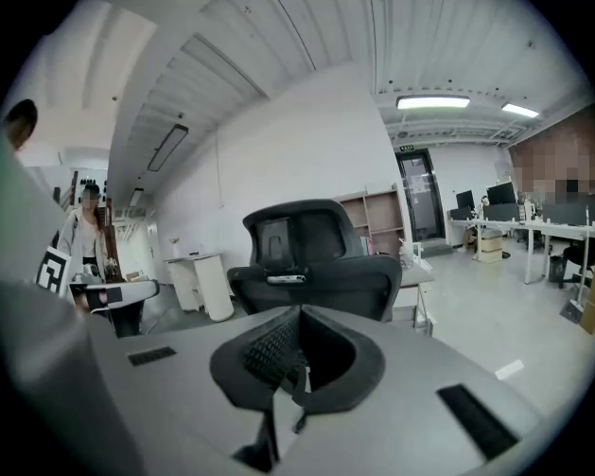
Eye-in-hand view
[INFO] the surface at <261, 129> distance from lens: 133 centimetres
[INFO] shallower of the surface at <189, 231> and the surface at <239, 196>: the surface at <239, 196>
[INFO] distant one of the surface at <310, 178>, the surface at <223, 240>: the surface at <223, 240>
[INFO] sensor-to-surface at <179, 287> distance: 149 centimetres
